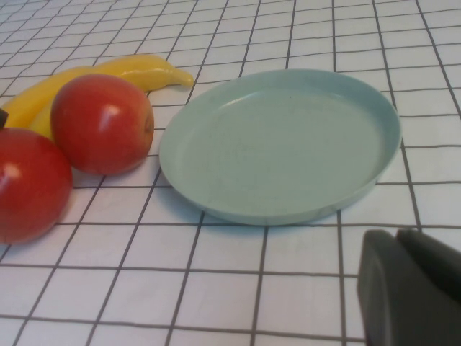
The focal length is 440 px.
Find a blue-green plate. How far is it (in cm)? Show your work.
Position in the image: (281, 144)
Opposite edges: (160, 160), (401, 134)
Apparent size = sqrt((401 - 160)**2 + (160 - 134)**2) = 242 px
Actual size ~ 18.8 cm
Depth = focal length * actual size / apparent size = 440 * 18.8 / 242 = 34.2 cm
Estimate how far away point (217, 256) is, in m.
0.295
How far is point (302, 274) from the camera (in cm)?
27.2
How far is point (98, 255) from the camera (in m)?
0.316
